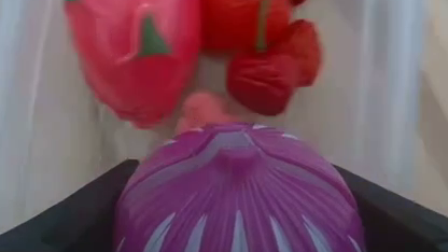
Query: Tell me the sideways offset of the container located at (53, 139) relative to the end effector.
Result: 2.8 inches left
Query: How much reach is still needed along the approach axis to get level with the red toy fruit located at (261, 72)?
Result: approx. 0.8 inches
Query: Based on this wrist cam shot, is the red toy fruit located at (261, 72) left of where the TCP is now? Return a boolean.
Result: false
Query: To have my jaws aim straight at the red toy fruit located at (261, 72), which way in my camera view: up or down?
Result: up
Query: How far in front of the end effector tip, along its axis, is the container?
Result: approx. 1.6 inches
